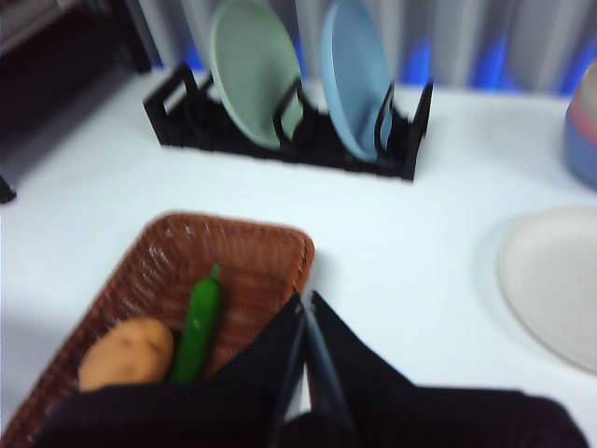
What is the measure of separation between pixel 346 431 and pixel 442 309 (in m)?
0.391

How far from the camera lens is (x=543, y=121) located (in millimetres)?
625

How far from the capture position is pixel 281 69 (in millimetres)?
643

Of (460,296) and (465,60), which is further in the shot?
(465,60)

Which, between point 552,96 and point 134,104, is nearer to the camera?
point 552,96

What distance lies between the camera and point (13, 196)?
0.636m

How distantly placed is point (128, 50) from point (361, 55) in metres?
0.506

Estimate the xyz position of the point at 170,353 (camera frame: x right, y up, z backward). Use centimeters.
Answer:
(-12.3, -11.9, -38.4)

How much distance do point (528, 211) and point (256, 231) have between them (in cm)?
32.9

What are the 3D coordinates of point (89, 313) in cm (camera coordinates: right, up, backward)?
(-20.4, -8.5, -39.8)

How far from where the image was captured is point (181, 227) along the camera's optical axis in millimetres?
477

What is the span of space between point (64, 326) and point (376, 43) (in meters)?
0.533

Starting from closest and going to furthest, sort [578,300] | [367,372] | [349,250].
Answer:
[367,372] → [578,300] → [349,250]

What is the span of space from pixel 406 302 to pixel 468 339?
6.9 centimetres

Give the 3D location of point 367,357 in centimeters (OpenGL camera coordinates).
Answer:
(1.3, -2.9, -8.9)

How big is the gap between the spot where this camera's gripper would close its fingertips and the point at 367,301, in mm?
339

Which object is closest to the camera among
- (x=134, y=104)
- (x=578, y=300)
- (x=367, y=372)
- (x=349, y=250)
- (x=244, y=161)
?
(x=367, y=372)

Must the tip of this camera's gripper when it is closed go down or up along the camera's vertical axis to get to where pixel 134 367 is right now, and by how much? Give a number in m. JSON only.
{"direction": "down", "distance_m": 0.091}

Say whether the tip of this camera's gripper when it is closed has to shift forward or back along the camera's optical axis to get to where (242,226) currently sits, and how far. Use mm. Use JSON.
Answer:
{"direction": "forward", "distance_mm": 330}

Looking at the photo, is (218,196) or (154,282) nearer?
(154,282)

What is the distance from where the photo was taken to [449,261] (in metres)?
0.475

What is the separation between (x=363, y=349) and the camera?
0.093m

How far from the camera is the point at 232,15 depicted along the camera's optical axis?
1.803 ft

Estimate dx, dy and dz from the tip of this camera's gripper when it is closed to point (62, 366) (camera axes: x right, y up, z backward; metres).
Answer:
(-0.212, -0.095, -0.244)

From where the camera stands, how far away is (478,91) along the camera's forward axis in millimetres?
694

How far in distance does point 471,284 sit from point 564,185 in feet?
0.669

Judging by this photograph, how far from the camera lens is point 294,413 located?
0.102m
